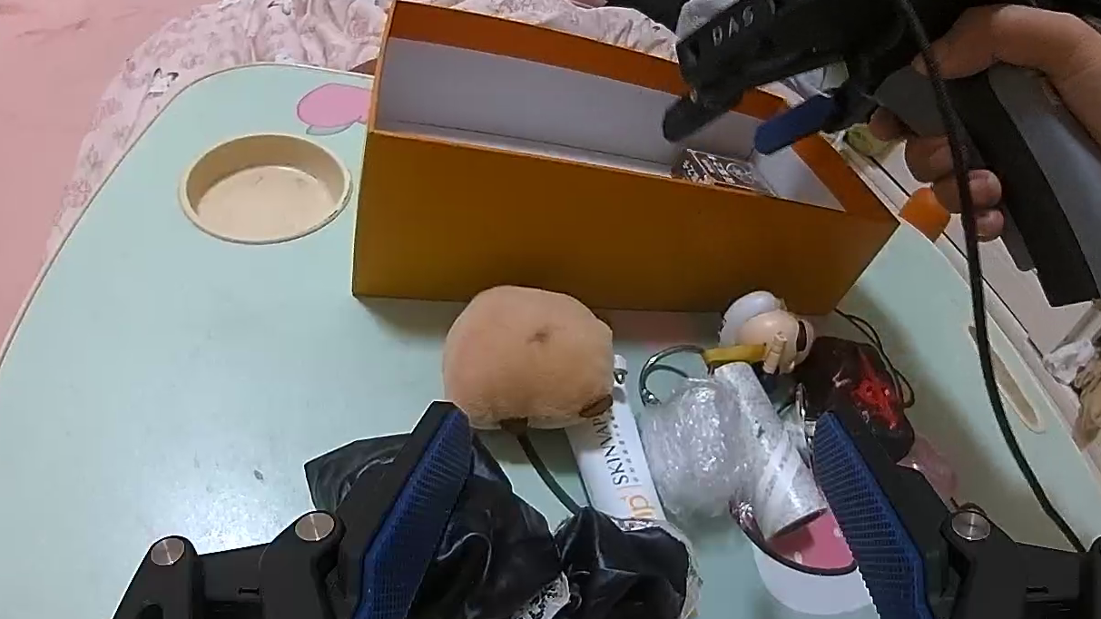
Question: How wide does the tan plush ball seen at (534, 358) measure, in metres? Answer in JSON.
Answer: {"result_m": 0.052}

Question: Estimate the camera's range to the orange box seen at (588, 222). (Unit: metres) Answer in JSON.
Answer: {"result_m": 0.205}

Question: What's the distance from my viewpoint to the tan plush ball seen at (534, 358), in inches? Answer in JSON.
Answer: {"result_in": 6.1}

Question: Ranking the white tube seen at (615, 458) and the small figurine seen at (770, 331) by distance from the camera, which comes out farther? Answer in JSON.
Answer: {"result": "small figurine"}

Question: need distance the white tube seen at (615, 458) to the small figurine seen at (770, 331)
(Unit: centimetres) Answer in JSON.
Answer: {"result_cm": 8.0}

